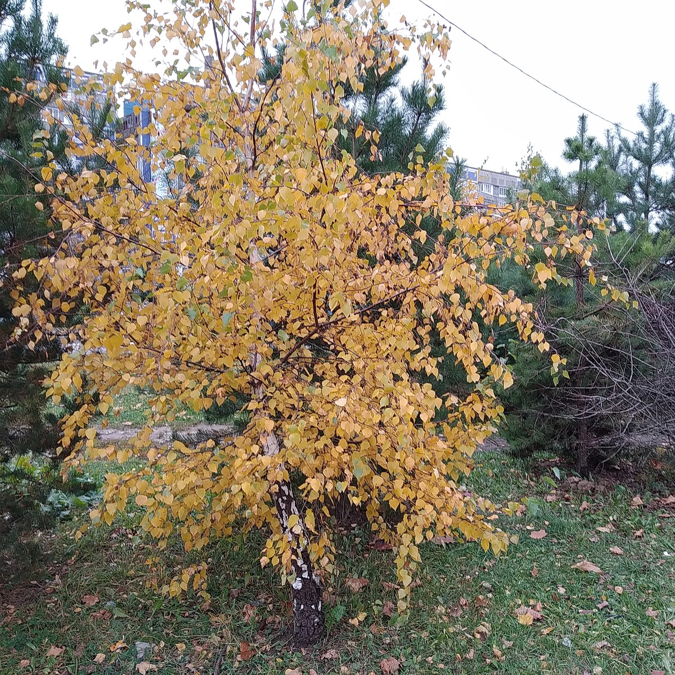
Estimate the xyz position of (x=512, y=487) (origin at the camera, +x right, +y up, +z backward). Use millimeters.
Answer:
(1739, -1488, -5324)

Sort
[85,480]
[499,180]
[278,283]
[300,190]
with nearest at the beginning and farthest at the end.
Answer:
1. [300,190]
2. [278,283]
3. [85,480]
4. [499,180]

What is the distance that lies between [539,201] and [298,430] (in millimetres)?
1268

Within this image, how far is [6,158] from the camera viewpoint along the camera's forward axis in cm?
291

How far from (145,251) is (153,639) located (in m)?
2.13

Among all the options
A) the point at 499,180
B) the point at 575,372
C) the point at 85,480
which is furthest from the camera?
the point at 499,180

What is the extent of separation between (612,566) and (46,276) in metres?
4.02

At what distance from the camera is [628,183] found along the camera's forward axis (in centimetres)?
718

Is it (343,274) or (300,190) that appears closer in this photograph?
(300,190)

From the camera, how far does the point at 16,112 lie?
292cm

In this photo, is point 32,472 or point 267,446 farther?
point 32,472

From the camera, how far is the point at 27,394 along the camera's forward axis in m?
2.98

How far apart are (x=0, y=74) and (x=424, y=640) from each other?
3784 millimetres

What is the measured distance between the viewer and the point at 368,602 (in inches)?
131

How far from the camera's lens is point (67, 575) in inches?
138

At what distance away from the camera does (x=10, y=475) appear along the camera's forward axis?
3104 millimetres

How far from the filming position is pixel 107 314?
2285 mm

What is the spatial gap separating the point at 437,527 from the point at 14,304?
237cm

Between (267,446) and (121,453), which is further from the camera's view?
(267,446)

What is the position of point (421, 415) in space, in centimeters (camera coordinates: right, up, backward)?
(36, -34, -232)

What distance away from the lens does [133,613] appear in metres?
3.18

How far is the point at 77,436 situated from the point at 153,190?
5.92ft

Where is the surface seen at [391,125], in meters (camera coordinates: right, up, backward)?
(0.39, 1.52, -3.86)
